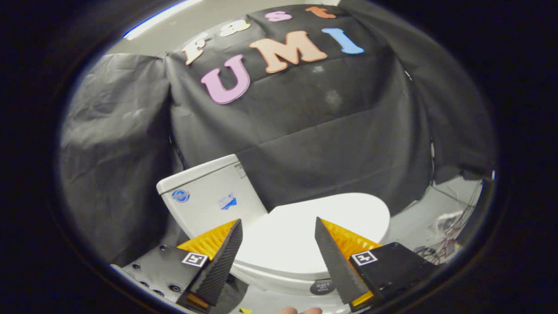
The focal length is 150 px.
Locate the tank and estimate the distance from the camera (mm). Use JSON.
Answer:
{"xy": [205, 194], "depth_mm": 419}

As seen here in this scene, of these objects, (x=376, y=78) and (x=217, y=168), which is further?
(x=376, y=78)

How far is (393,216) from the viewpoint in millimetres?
562

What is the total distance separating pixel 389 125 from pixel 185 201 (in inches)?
39.16

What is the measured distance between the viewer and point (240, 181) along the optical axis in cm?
55.6

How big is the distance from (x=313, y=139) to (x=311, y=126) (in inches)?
3.04

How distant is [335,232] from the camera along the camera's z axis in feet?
0.370

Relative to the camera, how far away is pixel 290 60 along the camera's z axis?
24.57 inches

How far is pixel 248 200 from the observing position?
1.769ft

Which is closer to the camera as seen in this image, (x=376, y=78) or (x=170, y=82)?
(x=376, y=78)

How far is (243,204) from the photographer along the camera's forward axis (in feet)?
1.681

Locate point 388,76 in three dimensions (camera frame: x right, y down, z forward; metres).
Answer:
(0.655, -0.579, 0.582)

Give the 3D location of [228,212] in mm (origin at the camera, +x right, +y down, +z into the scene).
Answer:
(-172, 213, 449)

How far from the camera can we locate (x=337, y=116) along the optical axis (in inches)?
27.37

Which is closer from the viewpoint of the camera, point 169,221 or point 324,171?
point 169,221

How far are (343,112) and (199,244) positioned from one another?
79.5 centimetres

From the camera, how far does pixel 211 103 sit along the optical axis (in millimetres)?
754

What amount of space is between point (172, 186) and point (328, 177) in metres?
0.687
